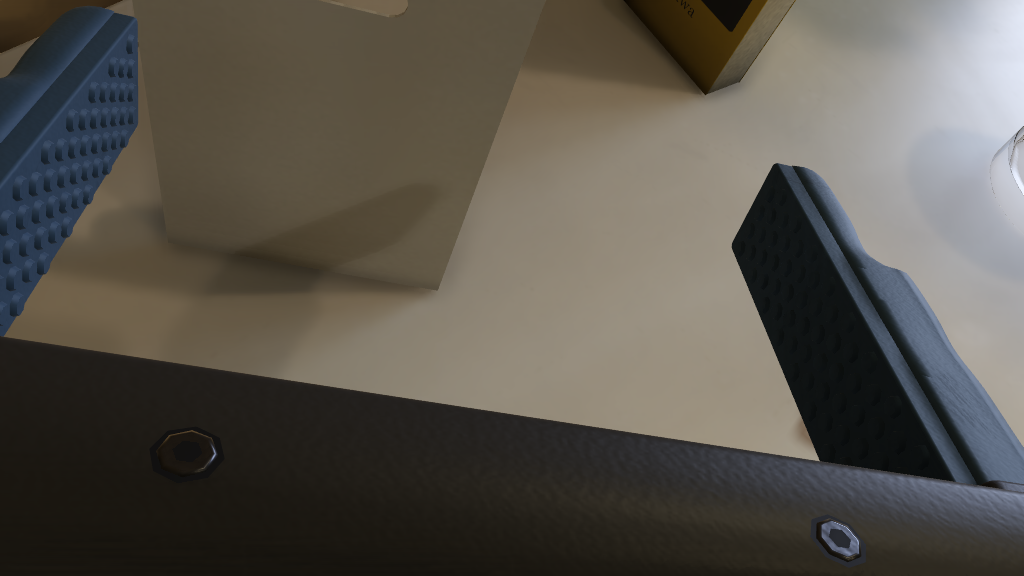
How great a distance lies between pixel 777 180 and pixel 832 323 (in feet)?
0.116

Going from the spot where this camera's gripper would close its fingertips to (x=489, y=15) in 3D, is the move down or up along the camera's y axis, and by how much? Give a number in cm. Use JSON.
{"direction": "up", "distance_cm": 3.2}

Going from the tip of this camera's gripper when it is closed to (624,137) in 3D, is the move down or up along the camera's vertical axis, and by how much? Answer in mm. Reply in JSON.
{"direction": "up", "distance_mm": 34}

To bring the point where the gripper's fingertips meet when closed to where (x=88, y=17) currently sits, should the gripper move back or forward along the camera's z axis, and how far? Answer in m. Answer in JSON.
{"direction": "back", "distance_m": 0.023}

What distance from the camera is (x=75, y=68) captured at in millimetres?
117

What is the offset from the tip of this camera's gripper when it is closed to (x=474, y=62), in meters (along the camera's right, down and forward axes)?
(-0.001, -0.026, 0.041)

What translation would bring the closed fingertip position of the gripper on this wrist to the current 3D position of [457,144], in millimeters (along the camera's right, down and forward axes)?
(-6, -11, 65)

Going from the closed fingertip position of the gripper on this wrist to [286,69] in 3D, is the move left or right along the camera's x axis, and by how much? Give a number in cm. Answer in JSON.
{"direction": "left", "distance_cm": 4.5}

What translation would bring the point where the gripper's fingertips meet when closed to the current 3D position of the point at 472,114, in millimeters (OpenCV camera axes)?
(-2, -17, 56)

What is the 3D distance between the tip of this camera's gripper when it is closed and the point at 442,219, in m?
0.094

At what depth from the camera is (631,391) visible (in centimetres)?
27.7

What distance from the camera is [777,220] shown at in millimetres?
148

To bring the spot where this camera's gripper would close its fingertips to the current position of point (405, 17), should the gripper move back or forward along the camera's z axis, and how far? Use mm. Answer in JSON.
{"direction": "forward", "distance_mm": 32}

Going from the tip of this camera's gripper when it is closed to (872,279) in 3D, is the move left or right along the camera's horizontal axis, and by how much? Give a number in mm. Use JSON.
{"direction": "right", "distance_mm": 63}

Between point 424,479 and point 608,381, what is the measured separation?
0.219 metres

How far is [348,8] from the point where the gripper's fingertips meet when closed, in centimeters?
5.3

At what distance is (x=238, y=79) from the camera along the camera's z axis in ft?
0.656

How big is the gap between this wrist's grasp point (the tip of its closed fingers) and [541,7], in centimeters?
4.5

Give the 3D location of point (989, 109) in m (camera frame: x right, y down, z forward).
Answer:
(0.233, -0.087, 0.410)

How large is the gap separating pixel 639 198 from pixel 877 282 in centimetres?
19.7
